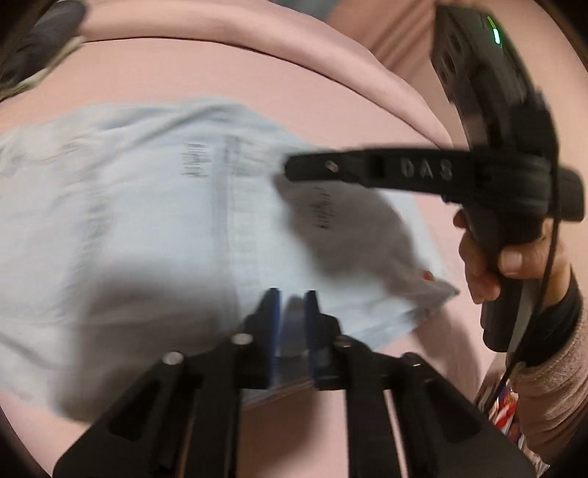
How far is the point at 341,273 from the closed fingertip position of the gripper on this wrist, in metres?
0.044

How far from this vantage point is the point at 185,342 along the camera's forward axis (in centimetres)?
9.7

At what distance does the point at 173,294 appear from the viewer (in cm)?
10.4

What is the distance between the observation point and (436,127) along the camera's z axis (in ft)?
1.915

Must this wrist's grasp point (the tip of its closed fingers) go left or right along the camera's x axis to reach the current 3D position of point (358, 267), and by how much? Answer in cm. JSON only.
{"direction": "right", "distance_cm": 4.7}

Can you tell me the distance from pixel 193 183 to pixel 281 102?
16.7cm

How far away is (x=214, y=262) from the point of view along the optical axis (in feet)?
0.397

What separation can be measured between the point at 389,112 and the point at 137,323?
61.9 cm

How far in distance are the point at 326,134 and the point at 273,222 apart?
15.3 centimetres

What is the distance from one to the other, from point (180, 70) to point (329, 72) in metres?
0.305

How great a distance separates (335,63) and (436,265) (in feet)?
1.353

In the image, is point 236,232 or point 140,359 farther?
point 236,232

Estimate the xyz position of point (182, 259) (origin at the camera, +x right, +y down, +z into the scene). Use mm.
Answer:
(-62, 10, 113)

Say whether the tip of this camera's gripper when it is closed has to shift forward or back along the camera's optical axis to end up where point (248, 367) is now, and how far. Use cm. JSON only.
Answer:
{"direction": "back", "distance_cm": 6.4}

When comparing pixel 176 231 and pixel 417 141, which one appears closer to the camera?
pixel 176 231

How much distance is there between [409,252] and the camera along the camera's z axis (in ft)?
0.661

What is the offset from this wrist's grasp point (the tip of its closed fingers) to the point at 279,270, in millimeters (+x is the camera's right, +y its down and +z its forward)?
(-10, -17, 7)

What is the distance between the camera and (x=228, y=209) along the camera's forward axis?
0.139 m

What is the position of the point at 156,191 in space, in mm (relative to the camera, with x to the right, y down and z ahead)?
(-87, -31, 119)

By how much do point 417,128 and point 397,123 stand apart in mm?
159

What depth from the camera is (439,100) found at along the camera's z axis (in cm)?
95.3

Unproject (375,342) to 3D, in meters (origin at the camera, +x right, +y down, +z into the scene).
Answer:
(0.057, 0.073, 0.145)

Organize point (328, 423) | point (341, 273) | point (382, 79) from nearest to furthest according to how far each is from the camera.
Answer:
point (328, 423) → point (341, 273) → point (382, 79)

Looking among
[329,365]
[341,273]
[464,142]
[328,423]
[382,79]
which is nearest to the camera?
[329,365]

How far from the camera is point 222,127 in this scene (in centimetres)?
16.4

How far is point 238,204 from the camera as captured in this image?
0.143 metres

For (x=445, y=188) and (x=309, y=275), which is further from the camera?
(x=309, y=275)
